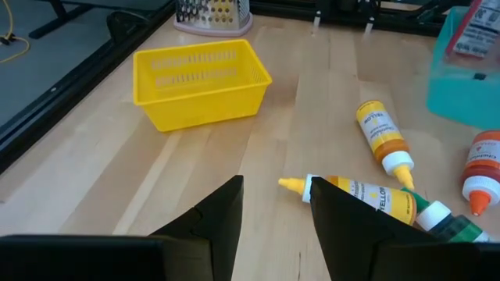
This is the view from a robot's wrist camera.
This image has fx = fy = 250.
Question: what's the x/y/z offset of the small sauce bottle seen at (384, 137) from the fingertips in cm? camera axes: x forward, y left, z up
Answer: (16.4, -13.4, 2.5)

